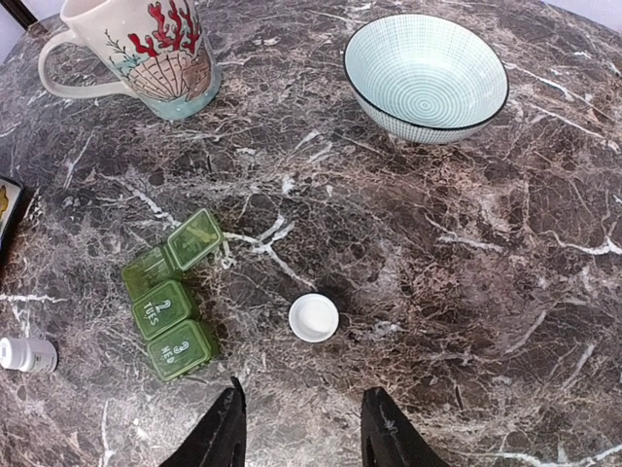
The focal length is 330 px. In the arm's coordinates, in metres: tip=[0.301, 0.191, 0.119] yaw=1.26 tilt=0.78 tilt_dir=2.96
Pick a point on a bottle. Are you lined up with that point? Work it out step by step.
Bottle: at (29, 355)
Spot straight below the gripper: (327, 373)
Gap right in the picture: about -0.235 m
Gap up in the picture: about -0.009 m (as if seen from straight overhead; perspective puts the point's pixel above the landing spot)
Picture right, in the arm's axes = (cos(yaw), sin(yaw)) = (cos(1.26), sin(1.26)) = (0.306, 0.952)
Picture up, in the arm's axes = (-sin(yaw), cos(yaw)) = (-0.952, 0.306)
Move = gap right * picture right + gap up * picture up = -0.235 * (0.306, 0.952) + (-0.009) * (-0.952, 0.306) = (-0.063, -0.226) m
Target = tip + move = (0.301, 0.191) + (-0.063, -0.226) = (0.238, -0.035) m
Length of the move = sqrt((-0.063)^2 + (-0.226)^2) = 0.235 m
Lined up (within 0.02 m)? 0.235 >= 0.02, so no
